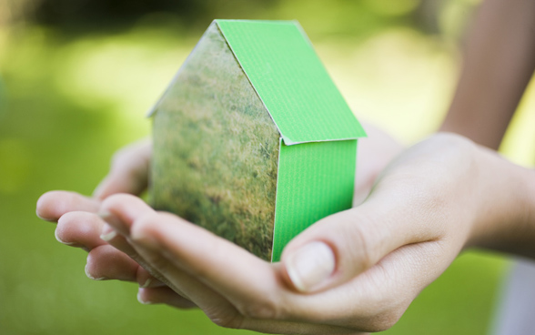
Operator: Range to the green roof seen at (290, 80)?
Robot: The z-distance from the camera to the green roof seen at (290, 80) is 12.3 inches.
